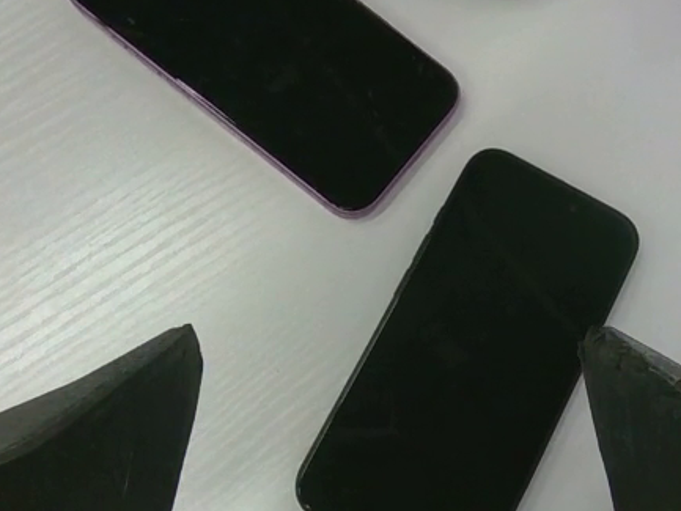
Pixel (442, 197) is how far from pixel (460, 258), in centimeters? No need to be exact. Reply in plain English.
Between pixel (460, 258) and pixel (442, 197), the distance is 3 cm.
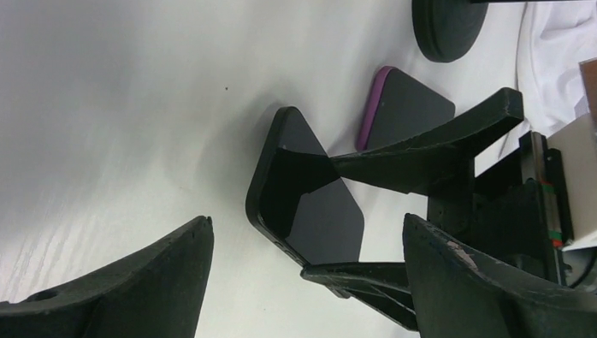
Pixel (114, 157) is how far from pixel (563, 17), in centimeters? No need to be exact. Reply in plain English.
Between pixel (563, 17) and pixel (114, 157), the distance is 55 cm.
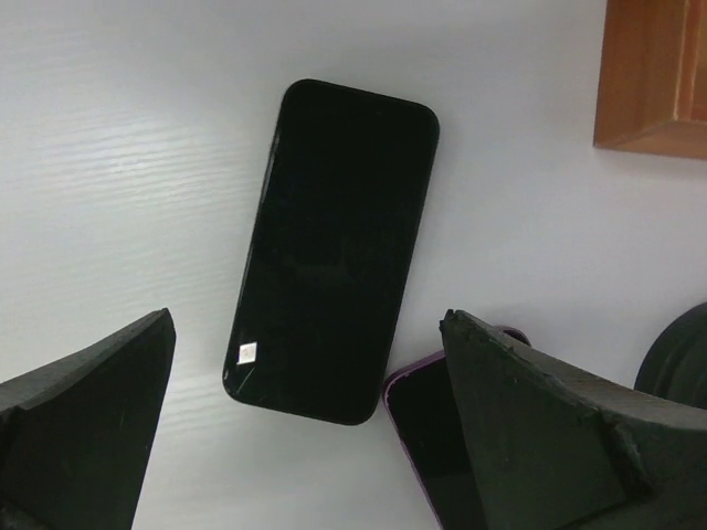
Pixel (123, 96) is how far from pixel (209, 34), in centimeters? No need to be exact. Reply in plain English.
Between pixel (209, 34) and pixel (123, 96), the distance is 5 cm.
